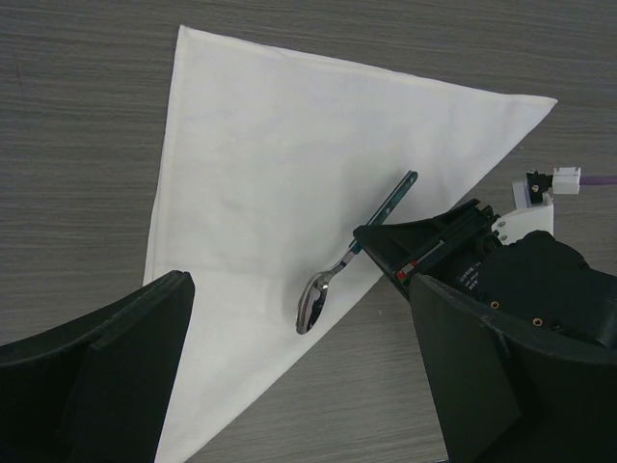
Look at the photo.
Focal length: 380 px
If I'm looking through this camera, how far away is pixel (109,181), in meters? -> 0.364
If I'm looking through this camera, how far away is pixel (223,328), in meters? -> 0.380
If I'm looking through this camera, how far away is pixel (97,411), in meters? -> 0.081
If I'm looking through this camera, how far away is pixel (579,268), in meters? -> 0.193
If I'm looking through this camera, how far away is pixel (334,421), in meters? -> 0.403
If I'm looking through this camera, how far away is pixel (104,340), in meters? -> 0.083
